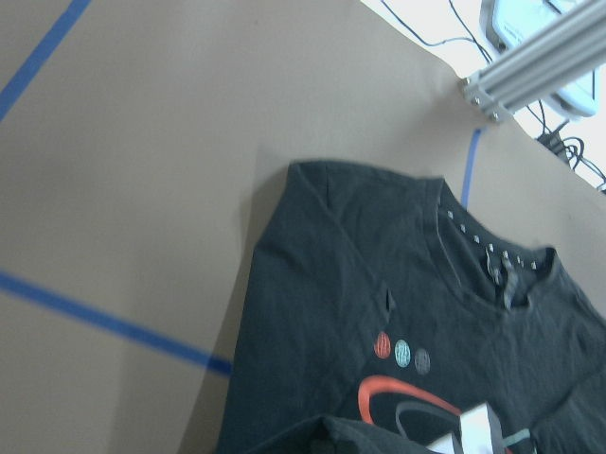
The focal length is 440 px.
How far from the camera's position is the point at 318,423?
0.609ft

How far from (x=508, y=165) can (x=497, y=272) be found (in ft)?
0.494

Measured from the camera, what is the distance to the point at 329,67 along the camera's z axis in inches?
17.18

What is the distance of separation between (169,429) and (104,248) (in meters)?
0.125

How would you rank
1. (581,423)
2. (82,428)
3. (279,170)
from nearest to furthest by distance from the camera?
1. (82,428)
2. (279,170)
3. (581,423)

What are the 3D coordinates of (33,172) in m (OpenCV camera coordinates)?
(-0.174, -0.037, 0.283)

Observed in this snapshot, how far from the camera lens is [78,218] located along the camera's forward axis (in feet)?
0.949

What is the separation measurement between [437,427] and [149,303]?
0.260 metres

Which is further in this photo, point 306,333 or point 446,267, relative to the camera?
point 446,267

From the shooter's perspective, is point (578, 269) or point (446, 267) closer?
point (446, 267)

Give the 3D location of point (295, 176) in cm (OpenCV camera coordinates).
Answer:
(-0.6, -4.5, 37.1)

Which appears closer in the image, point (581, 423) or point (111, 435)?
point (111, 435)

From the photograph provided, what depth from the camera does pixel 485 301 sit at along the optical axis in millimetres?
445

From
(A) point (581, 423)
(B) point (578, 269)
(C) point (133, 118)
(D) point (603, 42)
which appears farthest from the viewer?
(B) point (578, 269)

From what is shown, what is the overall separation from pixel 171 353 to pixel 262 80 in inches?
9.53

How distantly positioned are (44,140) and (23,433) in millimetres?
181

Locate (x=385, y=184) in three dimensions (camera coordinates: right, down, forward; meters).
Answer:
(0.080, -0.043, 0.426)

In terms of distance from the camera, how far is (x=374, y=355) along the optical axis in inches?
14.28

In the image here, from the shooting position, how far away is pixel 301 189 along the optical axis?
1.219ft

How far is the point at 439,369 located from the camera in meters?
0.389

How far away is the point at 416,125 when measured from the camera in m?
0.476

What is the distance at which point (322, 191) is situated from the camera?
38.4 cm

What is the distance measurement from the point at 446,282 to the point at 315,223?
14.9 centimetres
